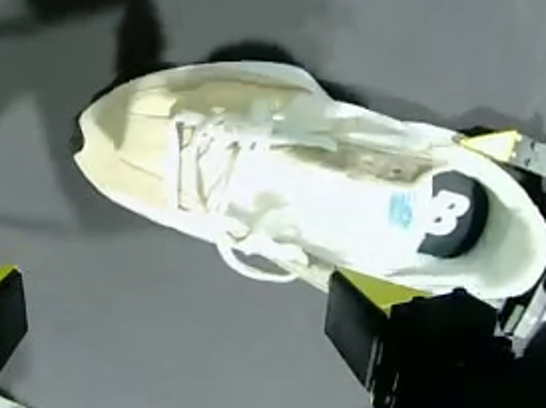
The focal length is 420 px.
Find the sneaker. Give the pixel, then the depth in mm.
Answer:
(309,184), 195 mm

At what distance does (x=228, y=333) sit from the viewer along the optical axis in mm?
337

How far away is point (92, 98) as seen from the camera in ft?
0.871

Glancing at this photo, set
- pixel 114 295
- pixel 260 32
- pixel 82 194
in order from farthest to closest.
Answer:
pixel 114 295 → pixel 82 194 → pixel 260 32

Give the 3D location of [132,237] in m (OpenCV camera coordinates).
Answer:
(-0.103, 0.027, 0.303)

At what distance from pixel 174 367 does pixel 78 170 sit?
19.1 centimetres

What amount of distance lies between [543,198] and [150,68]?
1.100 feet

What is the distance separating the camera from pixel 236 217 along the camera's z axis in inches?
8.15

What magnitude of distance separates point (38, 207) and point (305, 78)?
22.2cm

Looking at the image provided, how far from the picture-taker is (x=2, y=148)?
27.4 centimetres

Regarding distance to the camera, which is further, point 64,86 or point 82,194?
point 82,194

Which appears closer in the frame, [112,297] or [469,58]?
[469,58]

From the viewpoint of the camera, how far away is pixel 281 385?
0.361 m

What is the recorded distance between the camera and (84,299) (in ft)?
1.056

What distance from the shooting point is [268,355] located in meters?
0.347

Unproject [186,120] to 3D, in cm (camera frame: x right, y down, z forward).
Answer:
(-4.2, -4.1, 20.0)

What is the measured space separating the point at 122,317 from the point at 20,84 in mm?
204

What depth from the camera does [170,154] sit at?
20.7 cm
